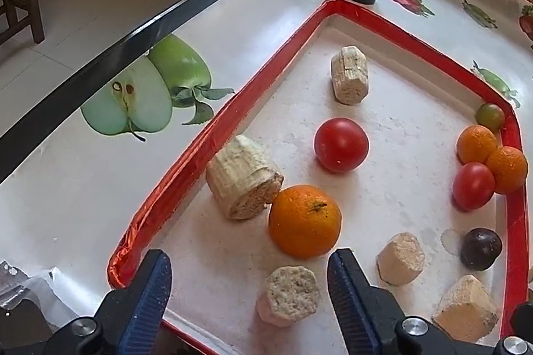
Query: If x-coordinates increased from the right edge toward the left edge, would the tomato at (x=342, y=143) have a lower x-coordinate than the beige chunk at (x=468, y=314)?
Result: No.
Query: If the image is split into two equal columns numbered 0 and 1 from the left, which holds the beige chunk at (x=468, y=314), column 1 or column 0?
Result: Column 1.
